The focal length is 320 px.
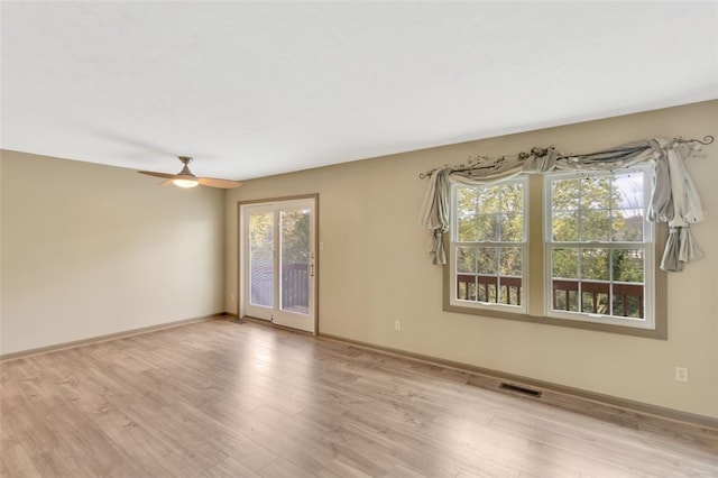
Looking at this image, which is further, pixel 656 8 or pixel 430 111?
pixel 430 111

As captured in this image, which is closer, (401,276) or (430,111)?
(430,111)

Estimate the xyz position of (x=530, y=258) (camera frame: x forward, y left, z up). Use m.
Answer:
(3.25, -1.76, -0.20)

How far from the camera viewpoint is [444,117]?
2.85m

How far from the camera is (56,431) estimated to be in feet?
8.06

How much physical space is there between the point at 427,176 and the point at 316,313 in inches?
103

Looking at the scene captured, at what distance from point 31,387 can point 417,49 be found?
15.3 feet

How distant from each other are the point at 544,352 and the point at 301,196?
12.6 ft

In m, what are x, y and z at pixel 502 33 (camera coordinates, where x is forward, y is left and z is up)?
(1.68, -0.76, 1.09)

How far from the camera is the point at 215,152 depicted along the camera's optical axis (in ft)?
12.8

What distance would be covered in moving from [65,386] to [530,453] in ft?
14.1

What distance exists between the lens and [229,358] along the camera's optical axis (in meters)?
3.96

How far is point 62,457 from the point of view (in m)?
2.17

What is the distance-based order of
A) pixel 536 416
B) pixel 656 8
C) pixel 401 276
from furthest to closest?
1. pixel 401 276
2. pixel 536 416
3. pixel 656 8

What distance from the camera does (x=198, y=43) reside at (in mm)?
1739

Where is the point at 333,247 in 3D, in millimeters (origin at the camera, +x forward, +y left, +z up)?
(4711, 376, -125)

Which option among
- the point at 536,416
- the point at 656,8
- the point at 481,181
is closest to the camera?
the point at 656,8

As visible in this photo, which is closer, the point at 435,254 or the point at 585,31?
the point at 585,31

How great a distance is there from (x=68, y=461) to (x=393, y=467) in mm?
2173

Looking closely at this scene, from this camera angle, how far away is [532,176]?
3232 millimetres

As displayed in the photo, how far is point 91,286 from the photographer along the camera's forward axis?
178 inches

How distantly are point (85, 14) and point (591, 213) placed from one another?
3.92m

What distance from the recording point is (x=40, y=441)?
2.34 metres
